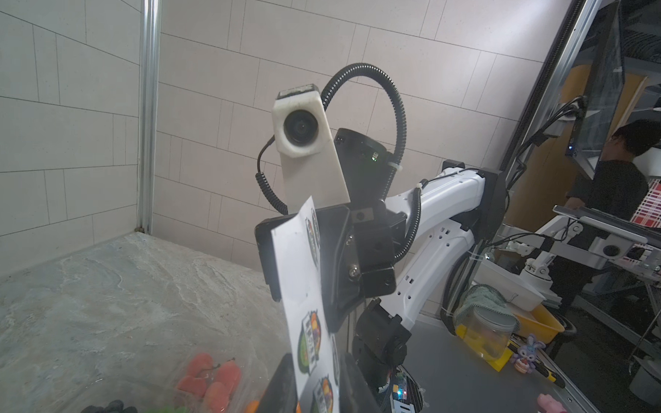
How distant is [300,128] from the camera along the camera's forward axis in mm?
175

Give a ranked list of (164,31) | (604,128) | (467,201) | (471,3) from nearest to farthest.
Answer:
(467,201), (604,128), (471,3), (164,31)

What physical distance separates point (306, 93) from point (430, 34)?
59.7 centimetres

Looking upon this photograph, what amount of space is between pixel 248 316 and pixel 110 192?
51.0 cm

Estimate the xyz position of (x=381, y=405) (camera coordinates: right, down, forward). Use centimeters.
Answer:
(8.8, 32.3, 41.5)

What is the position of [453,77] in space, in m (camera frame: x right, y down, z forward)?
(0.296, -0.291, 0.631)

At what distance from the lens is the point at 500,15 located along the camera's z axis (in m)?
0.596

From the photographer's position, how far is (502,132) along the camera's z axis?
0.645 meters

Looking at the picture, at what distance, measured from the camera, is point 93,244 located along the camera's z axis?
63.2 cm

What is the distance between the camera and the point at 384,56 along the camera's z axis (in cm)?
63.6

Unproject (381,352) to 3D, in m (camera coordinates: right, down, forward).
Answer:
(0.083, 0.227, 0.403)

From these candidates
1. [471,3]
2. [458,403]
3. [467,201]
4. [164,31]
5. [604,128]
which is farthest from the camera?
[164,31]

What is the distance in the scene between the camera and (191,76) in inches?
26.93

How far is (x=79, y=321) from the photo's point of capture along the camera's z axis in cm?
40.8

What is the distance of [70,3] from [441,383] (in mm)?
1046

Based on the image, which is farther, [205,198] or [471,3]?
[205,198]

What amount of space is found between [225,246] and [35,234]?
415 mm

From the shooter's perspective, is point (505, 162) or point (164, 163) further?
point (164, 163)

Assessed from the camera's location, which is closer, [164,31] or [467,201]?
[467,201]

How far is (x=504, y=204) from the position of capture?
41.4cm

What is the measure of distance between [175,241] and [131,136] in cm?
32.1

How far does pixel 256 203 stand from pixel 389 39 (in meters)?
0.536

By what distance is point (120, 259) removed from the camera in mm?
593
